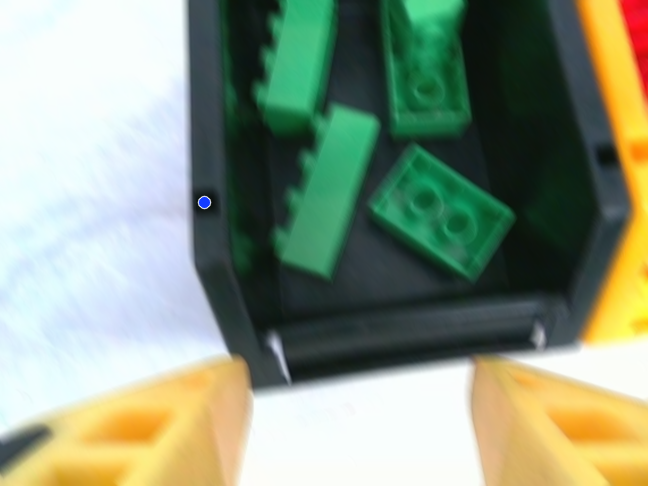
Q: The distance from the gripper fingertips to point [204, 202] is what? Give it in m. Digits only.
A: 0.061
